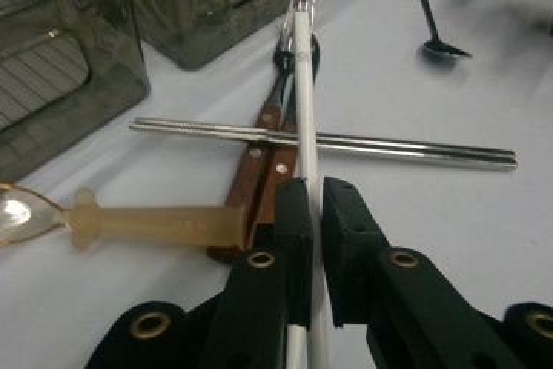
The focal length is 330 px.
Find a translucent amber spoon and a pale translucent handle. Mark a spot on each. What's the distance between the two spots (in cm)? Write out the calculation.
Translucent amber spoon: pixel (8, 214), depth ~ 15.6 cm
Pale translucent handle: pixel (197, 226), depth ~ 14.5 cm
Offset across the image ~ 9.2 cm
Depth offset = 15.6 - 14.5 = 1.1 cm
Straight-line distance = sqrt(offset across the image**2 + depth offset**2) = sqrt(9.2**2 + 1.1**2) = 9.3 cm
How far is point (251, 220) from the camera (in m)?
0.166
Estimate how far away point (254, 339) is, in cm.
5.1
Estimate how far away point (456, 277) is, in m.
0.181
